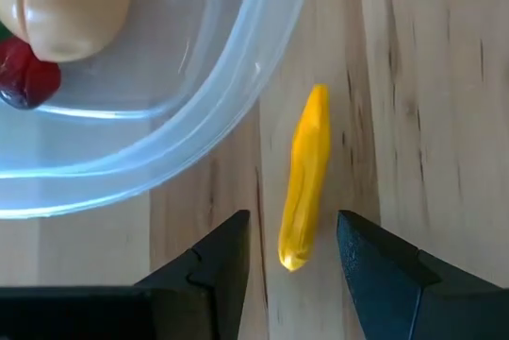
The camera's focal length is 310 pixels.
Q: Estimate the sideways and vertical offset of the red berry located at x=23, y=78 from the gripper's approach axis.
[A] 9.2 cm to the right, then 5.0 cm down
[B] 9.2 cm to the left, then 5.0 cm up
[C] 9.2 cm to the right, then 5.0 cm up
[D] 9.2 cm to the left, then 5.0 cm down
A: B
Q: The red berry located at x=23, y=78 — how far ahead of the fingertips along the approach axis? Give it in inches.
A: 0.3 in
